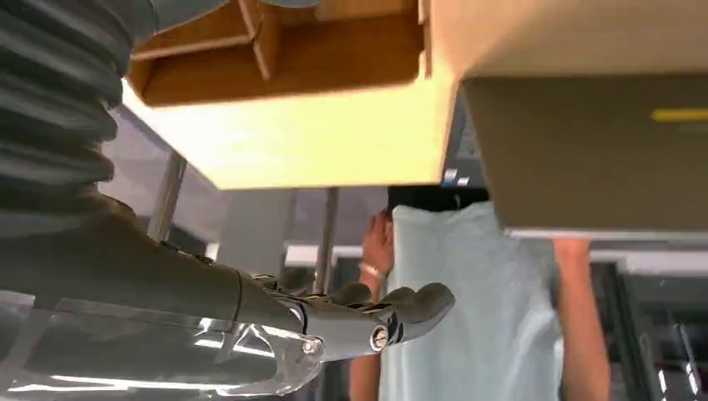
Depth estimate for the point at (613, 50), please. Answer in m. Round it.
Close to 0.34 m.
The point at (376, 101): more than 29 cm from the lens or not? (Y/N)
Y
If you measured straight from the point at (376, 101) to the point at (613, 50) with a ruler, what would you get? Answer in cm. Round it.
The distance is about 24 cm.
